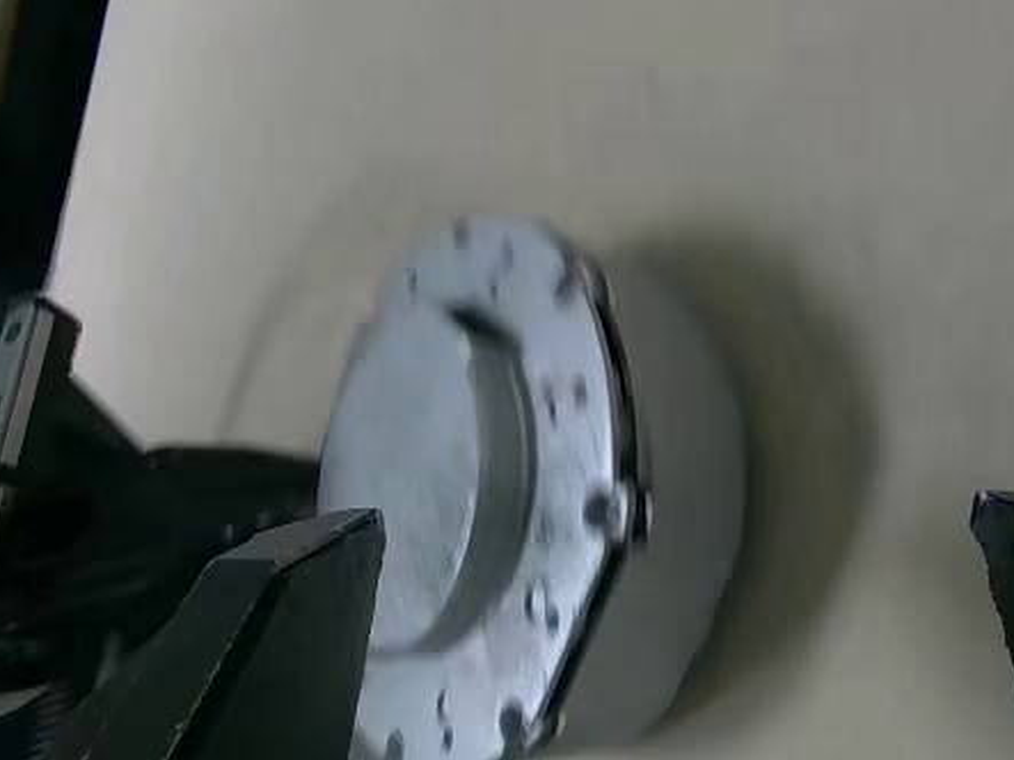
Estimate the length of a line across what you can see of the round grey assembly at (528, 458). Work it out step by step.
Physical size: about 8.1 cm
Edge pixels: (488, 218), (577, 744)
Size in the image = sqrt((577 - 488)^2 + (744 - 218)^2) = 533 px
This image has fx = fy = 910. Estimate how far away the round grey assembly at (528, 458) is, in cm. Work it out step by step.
Distance from the camera = focal length * physical size / size in the image = 910 * 8.1 / 533 = 13.8 cm
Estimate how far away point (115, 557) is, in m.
0.18
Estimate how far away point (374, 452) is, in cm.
15.2
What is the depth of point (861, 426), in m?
0.13
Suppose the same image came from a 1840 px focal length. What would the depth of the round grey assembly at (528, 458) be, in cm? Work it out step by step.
Distance from the camera = focal length * physical size / size in the image = 1840 * 8.1 / 533 = 28.0 cm
